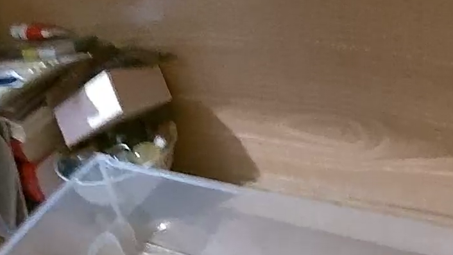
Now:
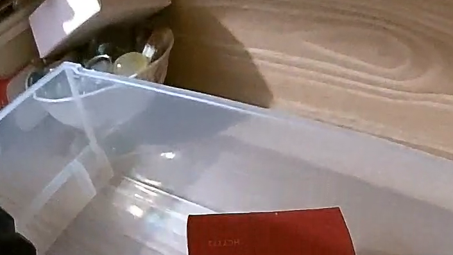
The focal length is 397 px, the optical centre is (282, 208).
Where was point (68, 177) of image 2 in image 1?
[102, 246]
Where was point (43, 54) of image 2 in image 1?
[69, 143]
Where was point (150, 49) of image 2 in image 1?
[161, 140]
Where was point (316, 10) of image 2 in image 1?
[289, 102]
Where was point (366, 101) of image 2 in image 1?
[334, 170]
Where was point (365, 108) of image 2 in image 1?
[334, 176]
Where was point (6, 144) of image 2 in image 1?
[56, 220]
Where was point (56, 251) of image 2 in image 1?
out of view
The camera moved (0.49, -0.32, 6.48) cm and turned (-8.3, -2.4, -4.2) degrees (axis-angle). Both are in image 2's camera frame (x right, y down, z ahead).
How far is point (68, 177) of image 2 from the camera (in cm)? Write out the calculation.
Match in image 1: (102, 246)
Lens distortion: too large to triangulate
Depth ≈ 20.7 cm
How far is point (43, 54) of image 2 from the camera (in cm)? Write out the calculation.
Match in image 1: (69, 143)
Lens distortion: too large to triangulate
Depth ≈ 21.9 cm
